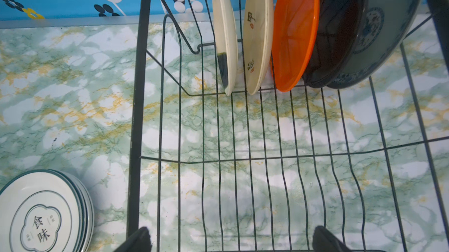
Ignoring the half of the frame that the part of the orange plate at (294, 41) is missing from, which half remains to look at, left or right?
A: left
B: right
B
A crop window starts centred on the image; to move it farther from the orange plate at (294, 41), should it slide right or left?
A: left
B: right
A
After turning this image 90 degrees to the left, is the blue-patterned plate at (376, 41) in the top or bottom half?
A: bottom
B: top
B
